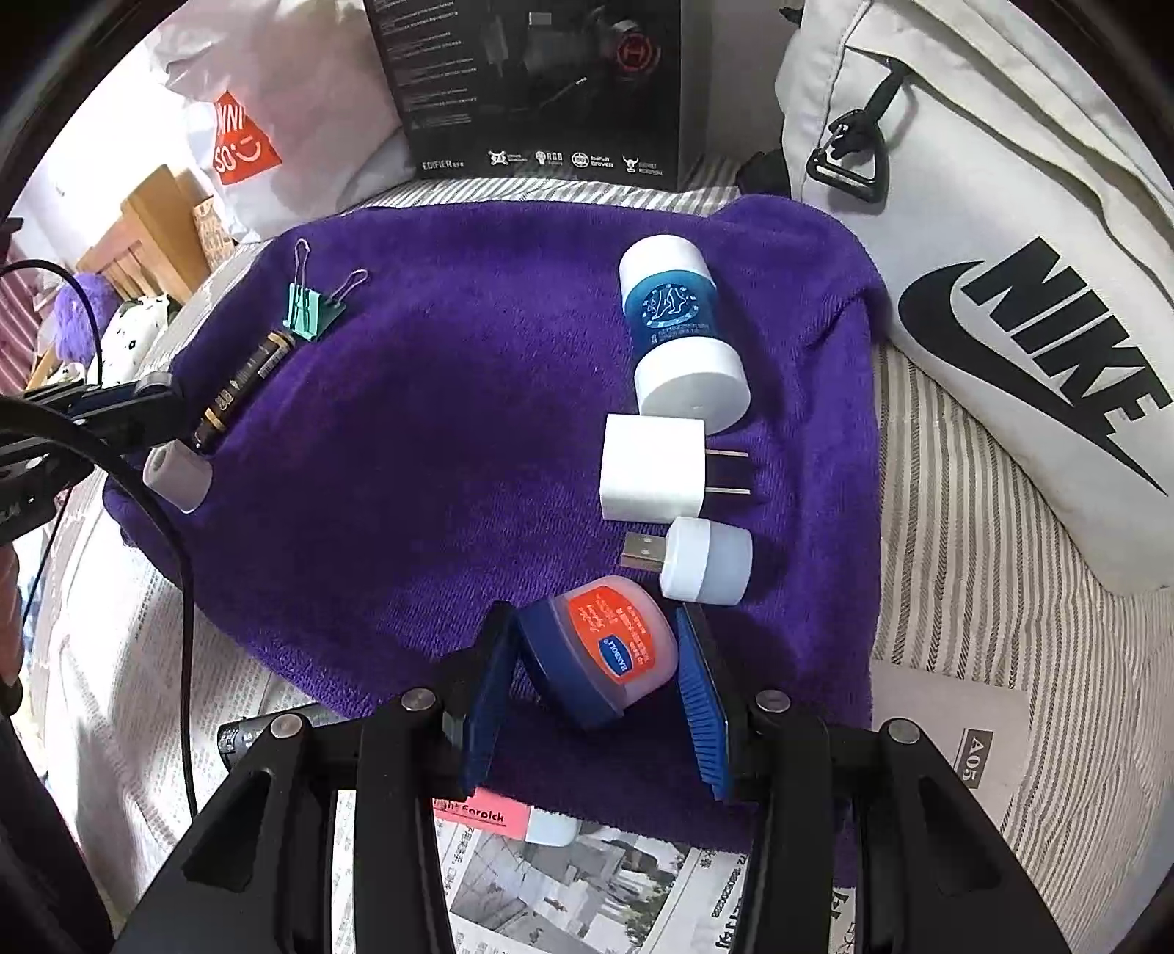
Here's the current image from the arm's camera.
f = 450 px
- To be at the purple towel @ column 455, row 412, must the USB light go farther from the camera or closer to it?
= farther
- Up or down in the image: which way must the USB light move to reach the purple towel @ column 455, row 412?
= up
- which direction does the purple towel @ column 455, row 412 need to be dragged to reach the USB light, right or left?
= right
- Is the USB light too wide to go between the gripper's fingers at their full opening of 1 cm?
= Yes.
